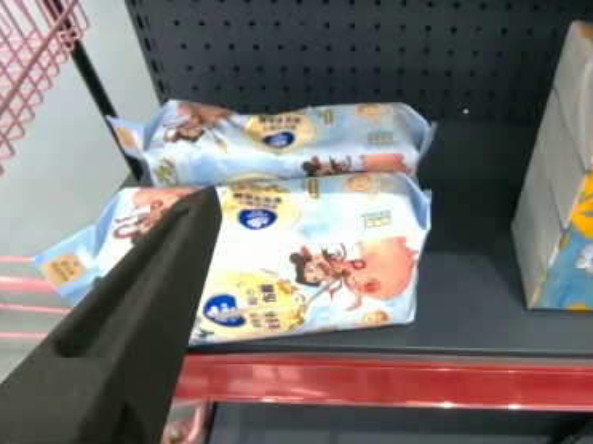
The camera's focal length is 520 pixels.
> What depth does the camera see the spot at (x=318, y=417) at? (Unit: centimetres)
About 76.4 centimetres.
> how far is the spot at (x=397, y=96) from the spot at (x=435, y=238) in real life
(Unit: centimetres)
Estimated: 18.3 centimetres.
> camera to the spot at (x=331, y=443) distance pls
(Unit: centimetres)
73.9 centimetres or so.
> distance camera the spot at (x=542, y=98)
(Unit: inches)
Somewhere near 20.9 inches.
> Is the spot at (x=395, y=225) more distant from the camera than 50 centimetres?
Nope
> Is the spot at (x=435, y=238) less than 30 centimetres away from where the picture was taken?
Nope
